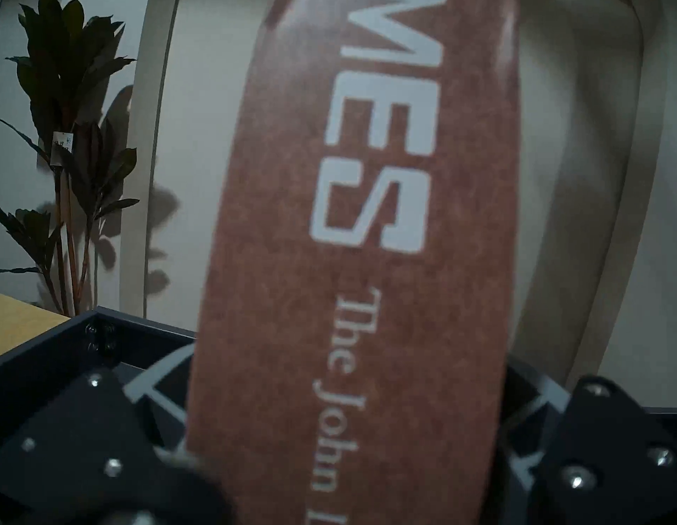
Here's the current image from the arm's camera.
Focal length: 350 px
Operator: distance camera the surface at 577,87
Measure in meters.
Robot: 1.244
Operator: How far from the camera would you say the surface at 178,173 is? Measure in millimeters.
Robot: 1482
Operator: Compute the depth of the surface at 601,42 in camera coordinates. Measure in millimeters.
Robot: 1182
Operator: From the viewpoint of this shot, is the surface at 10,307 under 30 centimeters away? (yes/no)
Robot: No.
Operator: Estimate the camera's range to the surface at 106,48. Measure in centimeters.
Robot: 117.5
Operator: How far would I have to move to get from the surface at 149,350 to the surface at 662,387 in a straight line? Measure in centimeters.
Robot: 199.0
